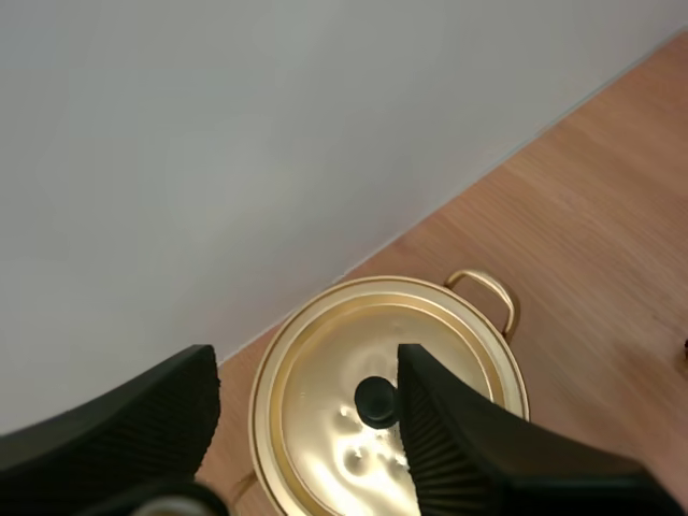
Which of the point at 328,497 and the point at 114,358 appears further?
the point at 114,358

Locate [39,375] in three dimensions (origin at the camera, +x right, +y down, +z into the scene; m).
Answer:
(-0.183, 0.070, 0.243)

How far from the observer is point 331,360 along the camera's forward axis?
0.268 meters

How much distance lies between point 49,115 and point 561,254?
0.357 m

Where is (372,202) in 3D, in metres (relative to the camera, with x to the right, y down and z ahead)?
(0.016, -0.042, 0.326)

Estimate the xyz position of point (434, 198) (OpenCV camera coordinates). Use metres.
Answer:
(0.076, -0.054, 0.383)

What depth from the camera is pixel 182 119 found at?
182 millimetres

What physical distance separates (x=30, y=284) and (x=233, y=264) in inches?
4.38

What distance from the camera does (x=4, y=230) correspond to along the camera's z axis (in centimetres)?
16.9

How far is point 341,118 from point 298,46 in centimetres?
5.6

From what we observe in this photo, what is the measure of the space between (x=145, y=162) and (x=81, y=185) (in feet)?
0.090

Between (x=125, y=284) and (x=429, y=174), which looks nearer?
(x=125, y=284)

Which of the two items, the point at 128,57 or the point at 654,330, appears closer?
the point at 128,57

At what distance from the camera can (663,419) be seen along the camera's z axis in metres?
0.287

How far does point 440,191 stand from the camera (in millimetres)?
379

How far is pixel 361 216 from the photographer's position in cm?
33.1

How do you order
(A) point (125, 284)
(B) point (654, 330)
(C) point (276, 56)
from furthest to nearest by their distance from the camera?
(B) point (654, 330), (A) point (125, 284), (C) point (276, 56)

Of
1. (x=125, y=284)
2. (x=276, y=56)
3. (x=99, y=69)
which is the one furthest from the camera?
(x=125, y=284)

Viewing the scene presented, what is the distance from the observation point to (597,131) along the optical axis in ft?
1.325

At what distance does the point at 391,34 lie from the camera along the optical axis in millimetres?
217

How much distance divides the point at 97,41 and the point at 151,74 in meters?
0.021

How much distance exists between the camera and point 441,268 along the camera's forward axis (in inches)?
14.55

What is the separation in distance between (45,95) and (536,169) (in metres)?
0.381
